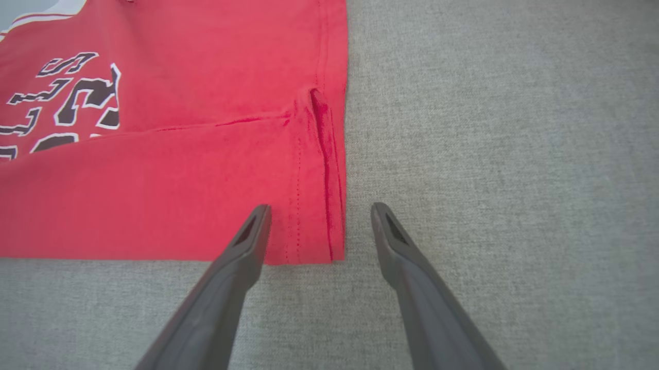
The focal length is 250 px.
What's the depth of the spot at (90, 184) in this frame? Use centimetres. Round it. 15 cm
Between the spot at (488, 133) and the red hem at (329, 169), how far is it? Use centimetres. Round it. 8 cm
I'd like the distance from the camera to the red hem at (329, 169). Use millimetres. 129 mm
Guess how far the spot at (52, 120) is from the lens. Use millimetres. 175 mm
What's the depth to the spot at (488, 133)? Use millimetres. 122 mm
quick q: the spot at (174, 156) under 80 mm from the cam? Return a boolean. false
